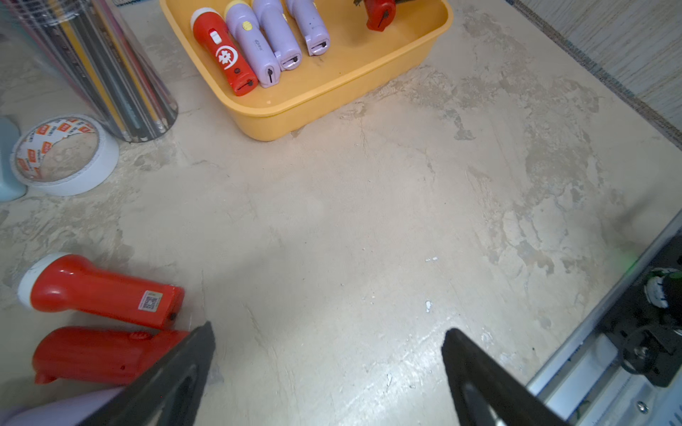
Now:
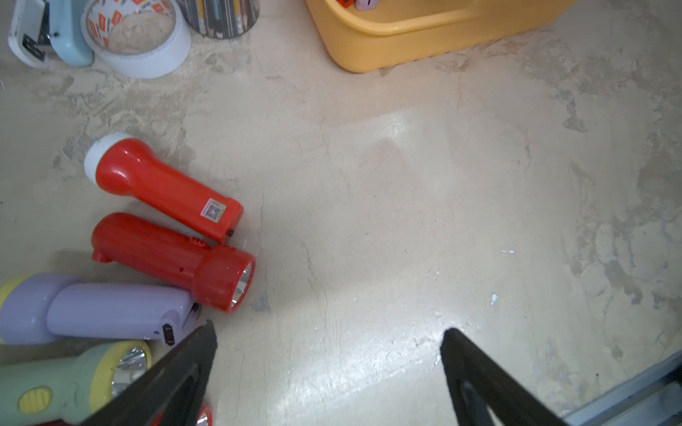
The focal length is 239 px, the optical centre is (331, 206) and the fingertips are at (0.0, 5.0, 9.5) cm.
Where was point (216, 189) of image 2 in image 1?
[154, 279]
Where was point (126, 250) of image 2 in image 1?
[68, 364]
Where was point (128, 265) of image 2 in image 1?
[72, 378]
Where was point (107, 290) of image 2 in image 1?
[55, 409]
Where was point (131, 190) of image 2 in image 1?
[69, 304]
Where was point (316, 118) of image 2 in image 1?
[241, 187]
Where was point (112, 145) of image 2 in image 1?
[45, 268]
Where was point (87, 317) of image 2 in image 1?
out of view
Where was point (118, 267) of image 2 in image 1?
[67, 381]
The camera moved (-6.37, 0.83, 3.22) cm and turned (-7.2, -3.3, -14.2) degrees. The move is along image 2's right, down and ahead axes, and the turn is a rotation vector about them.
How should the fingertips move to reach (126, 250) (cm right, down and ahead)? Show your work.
Match in image 1: (68, 364)
Lens distortion: small
Without the rotation = (68, 364) rotated by (7.2, 3.3, 14.2) degrees = (86, 258)
Parallax in x = 86 - 126 = -40 px
Pixels from centre = 86 - 331 = -245 px
Depth = (focal length * move right - pixels from centre * move ahead) / parallax = (239 * (-6.37) - (-245) * 3.22) / (-40) = (-1522.43 - (-788.9)) / (-40) = -733.53 / (-40) = 18.3 cm
Right of the camera ≈ -15.8 cm
Down from the camera ≈ 3.1 cm
From the fingertips = (right, down, depth) - fingertips = (-15.8, 3.1, 18.3) - (0.0, 5.0, 9.5) = (-15.8, -1.9, 8.8) cm
Between the fingers? no
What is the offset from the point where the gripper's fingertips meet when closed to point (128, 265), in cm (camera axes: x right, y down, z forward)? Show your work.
Match in image 1: (72, 378)
Lens distortion: small
Without the rotation = (72, 378) rotated by (7.2, 3.3, 14.2) degrees = (88, 271)
Parallax in x = 88 - 128 = -40 px
Pixels from centre = 88 - 331 = -243 px
Depth = (focal length * move right - pixels from centre * move ahead) / parallax = (239 * (-6.37) - (-243) * 3.22) / (-40) = (-1522.43 - (-782.46)) / (-40) = -739.97 / (-40) = 18.5 cm
Right of the camera ≈ -15.8 cm
Down from the camera ≈ 4.3 cm
From the fingertips = (right, down, depth) - fingertips = (-15.8, 4.3, 18.5) - (0.0, 5.0, 9.5) = (-15.8, -0.7, 9.0) cm
Between the fingers? no
